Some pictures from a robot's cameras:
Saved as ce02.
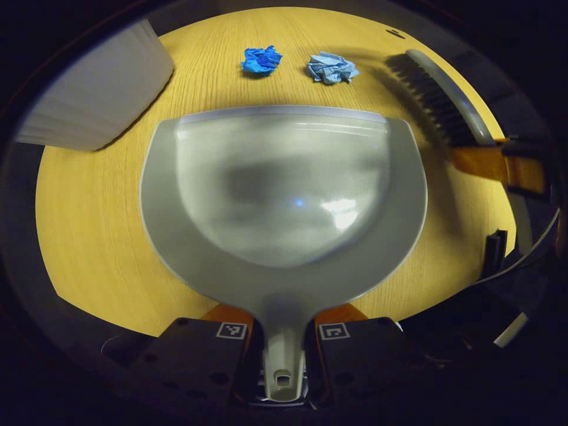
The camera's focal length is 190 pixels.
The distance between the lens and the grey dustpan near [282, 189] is 15.1cm.
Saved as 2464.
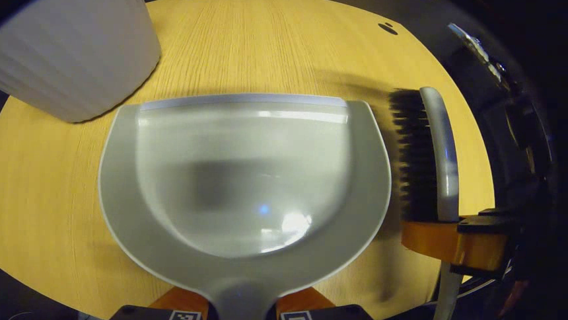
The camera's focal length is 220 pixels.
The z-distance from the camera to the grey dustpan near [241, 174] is 15.7cm.
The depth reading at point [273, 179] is 16.0cm.
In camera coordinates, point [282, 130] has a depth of 16.8cm.
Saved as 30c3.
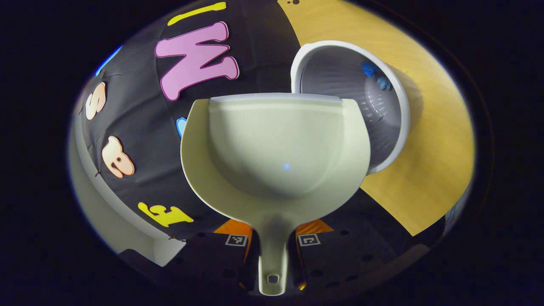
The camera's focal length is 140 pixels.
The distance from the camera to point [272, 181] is 15.4cm.
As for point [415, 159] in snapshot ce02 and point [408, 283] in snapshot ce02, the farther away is point [408, 283] in snapshot ce02.
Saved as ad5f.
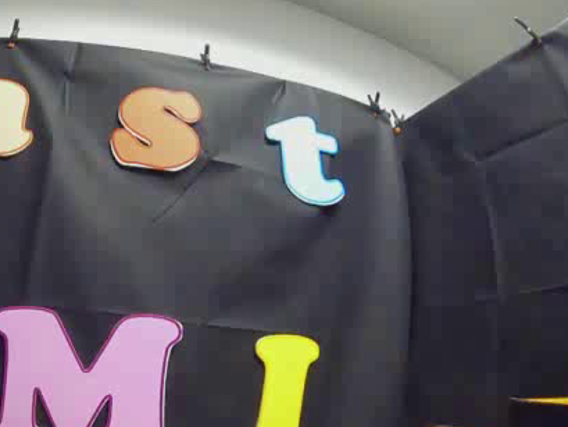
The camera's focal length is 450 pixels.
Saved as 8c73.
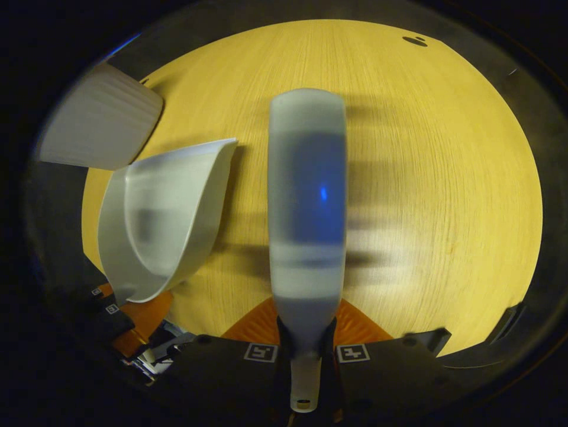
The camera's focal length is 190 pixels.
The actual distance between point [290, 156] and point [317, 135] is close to 1.6cm.
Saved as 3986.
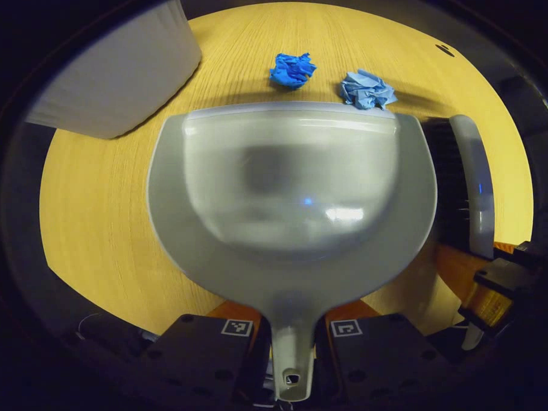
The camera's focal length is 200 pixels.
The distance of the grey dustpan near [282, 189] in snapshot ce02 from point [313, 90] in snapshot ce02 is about 12.5cm.
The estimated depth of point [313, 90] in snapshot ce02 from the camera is 15.3cm.
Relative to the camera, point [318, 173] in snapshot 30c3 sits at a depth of 15.0cm.
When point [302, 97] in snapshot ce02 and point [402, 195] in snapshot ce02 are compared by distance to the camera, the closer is point [402, 195] in snapshot ce02.
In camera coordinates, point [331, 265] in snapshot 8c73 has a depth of 8.0cm.
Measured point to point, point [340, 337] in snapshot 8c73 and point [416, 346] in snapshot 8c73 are 4.0cm apart.
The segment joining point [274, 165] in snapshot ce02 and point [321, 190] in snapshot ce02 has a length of 4.5cm.
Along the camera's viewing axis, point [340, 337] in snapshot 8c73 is 7.5cm out.
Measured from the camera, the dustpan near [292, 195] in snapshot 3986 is 14.4cm away.
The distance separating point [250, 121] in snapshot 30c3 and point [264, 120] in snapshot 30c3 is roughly 1.7cm.
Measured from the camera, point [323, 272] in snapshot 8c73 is 8.0cm away.
